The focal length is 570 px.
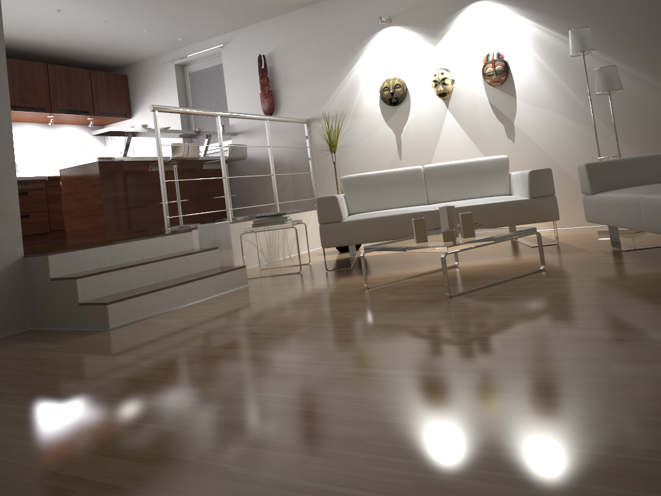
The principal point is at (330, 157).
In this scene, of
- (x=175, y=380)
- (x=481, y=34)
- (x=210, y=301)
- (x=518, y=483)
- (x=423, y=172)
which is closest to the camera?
(x=518, y=483)

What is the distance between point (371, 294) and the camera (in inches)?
125

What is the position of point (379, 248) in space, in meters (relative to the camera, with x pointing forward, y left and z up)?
(3.29, -0.29, -0.53)

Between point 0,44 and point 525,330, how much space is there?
3.46m

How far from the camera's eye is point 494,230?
334 centimetres

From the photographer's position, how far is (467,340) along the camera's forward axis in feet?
6.67

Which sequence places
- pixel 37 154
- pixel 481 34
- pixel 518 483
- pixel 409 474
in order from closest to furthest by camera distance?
pixel 518 483, pixel 409 474, pixel 481 34, pixel 37 154

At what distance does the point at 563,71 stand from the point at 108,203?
4.53 meters

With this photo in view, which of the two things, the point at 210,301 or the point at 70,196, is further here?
the point at 70,196

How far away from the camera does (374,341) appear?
2.19 meters

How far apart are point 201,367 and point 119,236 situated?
3.34m

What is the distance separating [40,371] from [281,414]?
1.38 m

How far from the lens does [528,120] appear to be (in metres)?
5.34

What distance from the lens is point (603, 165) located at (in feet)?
11.8

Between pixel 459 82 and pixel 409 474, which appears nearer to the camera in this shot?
pixel 409 474

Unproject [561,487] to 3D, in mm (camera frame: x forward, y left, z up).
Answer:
(1029, -421, -600)

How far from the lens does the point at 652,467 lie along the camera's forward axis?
1057 millimetres

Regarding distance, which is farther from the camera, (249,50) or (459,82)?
(249,50)

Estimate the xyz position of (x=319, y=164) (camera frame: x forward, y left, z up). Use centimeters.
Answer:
(653, 12, -8)

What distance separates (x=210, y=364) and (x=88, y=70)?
6445mm

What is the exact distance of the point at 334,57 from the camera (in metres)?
6.42

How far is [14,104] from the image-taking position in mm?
6678

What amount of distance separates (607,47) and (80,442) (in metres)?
4.98
